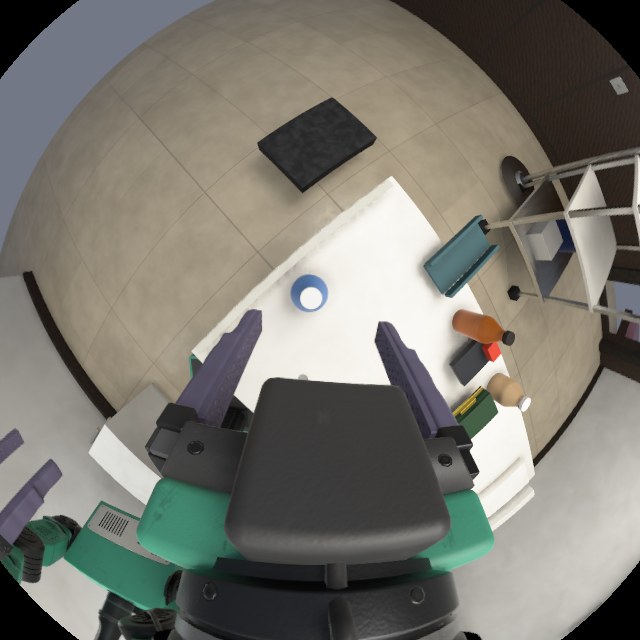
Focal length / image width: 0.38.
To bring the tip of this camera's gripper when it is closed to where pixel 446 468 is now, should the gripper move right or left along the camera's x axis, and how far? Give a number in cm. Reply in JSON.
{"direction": "right", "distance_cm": 3.4}

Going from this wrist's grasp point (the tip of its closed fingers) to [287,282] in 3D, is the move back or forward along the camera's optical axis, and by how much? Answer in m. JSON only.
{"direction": "forward", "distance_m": 0.379}

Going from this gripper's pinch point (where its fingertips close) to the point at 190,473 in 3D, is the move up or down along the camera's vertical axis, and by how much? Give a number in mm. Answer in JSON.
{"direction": "down", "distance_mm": 32}

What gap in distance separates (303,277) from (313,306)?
87 millimetres

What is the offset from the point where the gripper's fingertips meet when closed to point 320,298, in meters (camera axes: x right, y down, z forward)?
(0.001, -0.037, 0.201)

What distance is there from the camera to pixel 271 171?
3.778 feet

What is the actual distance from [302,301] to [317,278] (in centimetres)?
8.5

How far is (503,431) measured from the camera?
0.72m

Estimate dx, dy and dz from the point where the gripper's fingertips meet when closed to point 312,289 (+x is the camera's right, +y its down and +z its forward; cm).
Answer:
(-1.1, -5.1, 19.7)

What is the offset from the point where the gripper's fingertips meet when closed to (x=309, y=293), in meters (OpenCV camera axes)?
(-0.016, -0.045, 0.198)

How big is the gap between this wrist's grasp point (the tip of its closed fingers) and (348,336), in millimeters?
422

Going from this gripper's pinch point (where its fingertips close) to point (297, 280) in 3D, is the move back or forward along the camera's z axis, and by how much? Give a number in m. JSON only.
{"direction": "forward", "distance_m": 0.268}

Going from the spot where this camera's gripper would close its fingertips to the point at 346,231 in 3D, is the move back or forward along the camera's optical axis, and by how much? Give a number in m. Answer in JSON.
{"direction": "forward", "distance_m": 0.365}

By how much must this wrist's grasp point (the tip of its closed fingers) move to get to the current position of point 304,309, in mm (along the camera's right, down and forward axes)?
(-28, -23, 269)

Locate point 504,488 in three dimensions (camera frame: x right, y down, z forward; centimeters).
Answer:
(95.0, 86.8, 76.5)

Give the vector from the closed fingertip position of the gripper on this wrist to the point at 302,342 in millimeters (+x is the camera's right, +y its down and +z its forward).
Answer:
(-42, 50, 409)

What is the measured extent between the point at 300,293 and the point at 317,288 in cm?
3.0

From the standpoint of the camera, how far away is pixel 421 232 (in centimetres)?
54.6

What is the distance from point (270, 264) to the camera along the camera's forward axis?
1.26 meters

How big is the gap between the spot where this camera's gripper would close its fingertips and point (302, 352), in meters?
0.42
